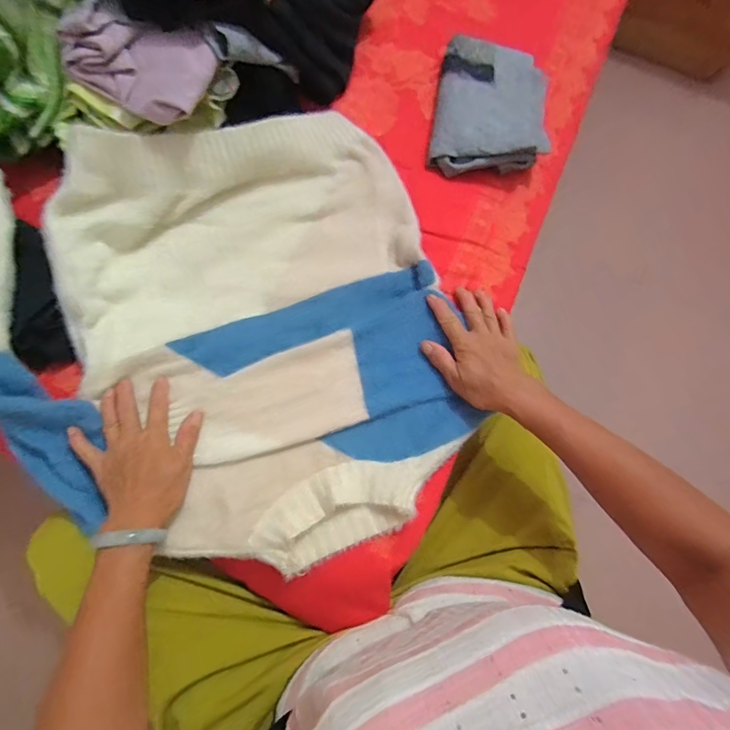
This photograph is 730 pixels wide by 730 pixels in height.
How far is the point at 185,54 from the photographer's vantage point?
46.2 centimetres

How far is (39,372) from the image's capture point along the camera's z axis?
475mm

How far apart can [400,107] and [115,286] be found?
500mm

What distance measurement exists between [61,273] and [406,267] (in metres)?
0.40

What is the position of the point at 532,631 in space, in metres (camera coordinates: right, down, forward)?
(0.101, 0.160, 0.236)

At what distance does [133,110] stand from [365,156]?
0.951 ft

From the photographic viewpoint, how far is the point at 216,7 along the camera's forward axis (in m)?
0.48

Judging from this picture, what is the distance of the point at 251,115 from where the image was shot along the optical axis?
0.57 meters

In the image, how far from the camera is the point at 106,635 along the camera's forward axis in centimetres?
29.5

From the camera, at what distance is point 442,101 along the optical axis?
598mm

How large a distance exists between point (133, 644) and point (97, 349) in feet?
0.98

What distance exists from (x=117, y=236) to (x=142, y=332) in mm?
124

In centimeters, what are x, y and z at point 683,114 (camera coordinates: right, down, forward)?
(106.6, -83.9, 131.4)

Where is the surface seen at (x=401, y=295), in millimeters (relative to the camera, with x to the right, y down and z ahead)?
(46, -88, 495)

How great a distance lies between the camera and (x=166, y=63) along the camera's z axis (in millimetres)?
458

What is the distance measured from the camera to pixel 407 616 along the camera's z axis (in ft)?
1.30

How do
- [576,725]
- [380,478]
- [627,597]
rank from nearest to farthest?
[576,725]
[380,478]
[627,597]

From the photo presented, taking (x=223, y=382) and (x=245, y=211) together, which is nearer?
(x=223, y=382)

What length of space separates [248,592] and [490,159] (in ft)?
2.08

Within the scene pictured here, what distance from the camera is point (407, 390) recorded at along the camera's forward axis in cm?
46.3

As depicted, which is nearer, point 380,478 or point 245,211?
point 380,478

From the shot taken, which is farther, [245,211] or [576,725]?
[245,211]

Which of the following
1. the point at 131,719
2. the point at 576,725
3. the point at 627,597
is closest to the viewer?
the point at 576,725
